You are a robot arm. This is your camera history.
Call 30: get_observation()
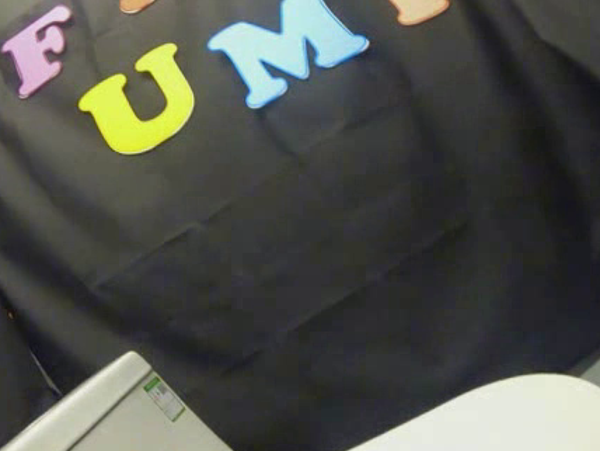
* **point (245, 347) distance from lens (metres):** 1.140
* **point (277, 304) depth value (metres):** 1.142
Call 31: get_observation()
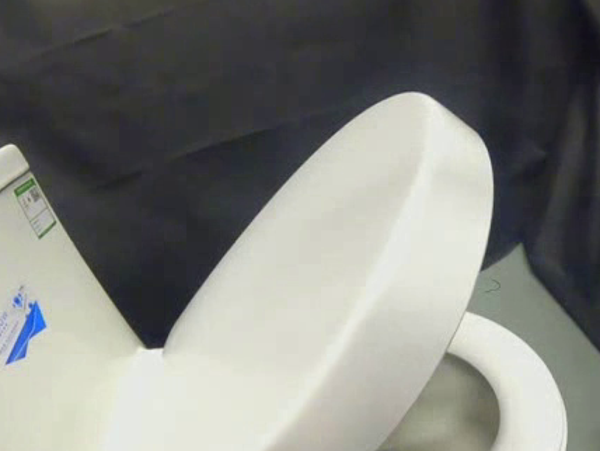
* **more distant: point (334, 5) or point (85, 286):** point (334, 5)
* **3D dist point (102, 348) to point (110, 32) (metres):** 0.829
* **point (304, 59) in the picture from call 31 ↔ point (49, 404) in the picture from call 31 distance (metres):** 0.933
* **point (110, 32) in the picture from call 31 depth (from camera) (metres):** 0.913
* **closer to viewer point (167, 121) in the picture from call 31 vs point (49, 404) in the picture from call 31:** point (49, 404) in the picture from call 31
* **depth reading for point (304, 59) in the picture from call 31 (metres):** 1.012
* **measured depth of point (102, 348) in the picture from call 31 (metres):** 0.472
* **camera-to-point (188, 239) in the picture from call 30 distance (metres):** 1.179
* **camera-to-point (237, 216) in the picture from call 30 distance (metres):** 1.176
